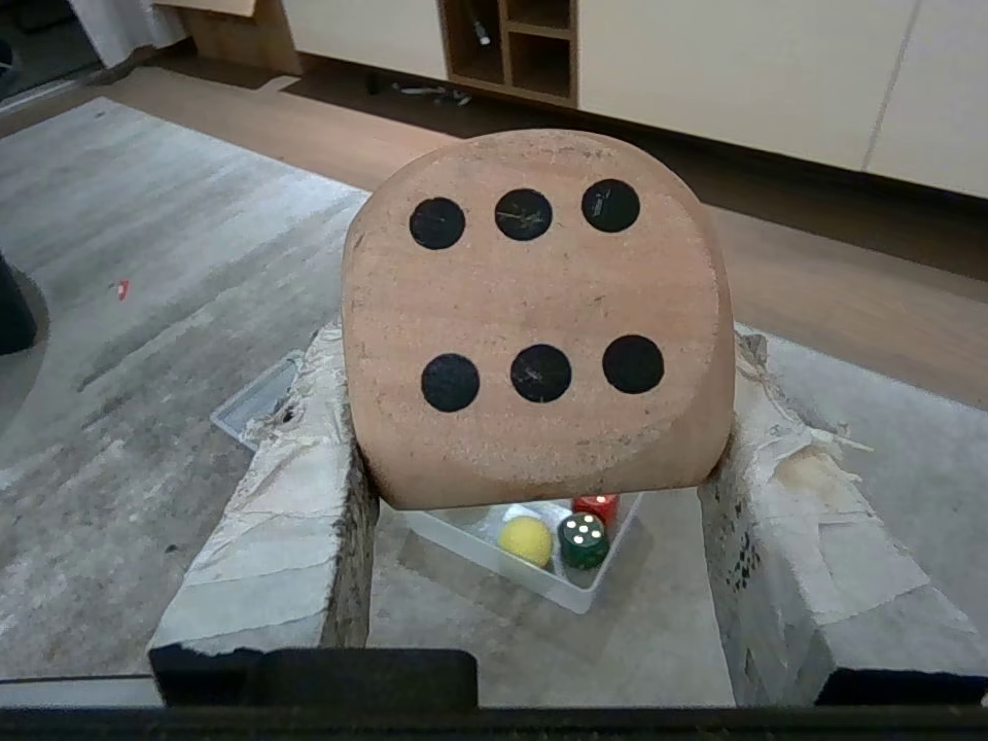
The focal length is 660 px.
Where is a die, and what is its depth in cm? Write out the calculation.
Pixel: (584, 538)
Opposite edges: (579, 514), (587, 569)
Span in the image = sqrt((587 - 579)^2 + (569 - 514)^2) = 56 px
Real span ≈ 6.3 cm
Distance from the camera = focal length * real span / span in the image = 660 * 6.3 / 56 = 74.2 cm
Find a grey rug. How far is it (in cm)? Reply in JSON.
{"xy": [63, 464], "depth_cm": 98.8}
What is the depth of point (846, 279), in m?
1.12
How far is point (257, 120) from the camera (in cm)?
185.7
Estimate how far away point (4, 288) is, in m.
1.11
